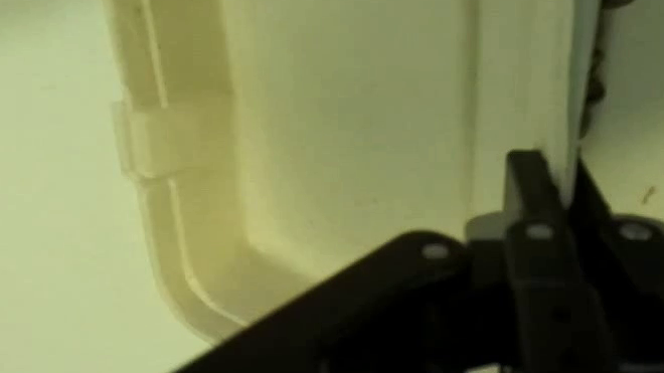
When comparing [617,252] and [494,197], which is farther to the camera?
[494,197]

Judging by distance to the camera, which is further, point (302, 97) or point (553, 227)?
point (302, 97)

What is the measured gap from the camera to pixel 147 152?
0.231m

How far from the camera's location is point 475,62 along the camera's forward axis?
7.61 inches

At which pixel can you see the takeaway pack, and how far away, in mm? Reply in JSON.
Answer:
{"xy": [353, 11], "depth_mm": 207}

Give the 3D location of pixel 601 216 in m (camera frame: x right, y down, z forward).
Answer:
(0.049, 0.006, 0.131)

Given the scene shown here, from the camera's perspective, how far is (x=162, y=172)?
0.237 m

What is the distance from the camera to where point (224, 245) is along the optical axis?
0.862ft

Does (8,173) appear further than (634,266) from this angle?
Yes

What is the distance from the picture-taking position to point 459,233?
0.218 m

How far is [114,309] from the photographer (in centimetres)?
30.3

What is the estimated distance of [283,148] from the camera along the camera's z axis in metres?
0.244

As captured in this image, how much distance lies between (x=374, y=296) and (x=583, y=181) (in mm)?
60

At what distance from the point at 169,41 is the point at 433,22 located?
0.081m

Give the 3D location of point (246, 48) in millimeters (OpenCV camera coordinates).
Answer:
(-27, -44, 235)

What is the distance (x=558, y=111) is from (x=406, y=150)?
0.073 meters

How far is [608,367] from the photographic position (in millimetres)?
87

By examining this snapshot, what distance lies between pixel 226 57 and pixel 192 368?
155 mm
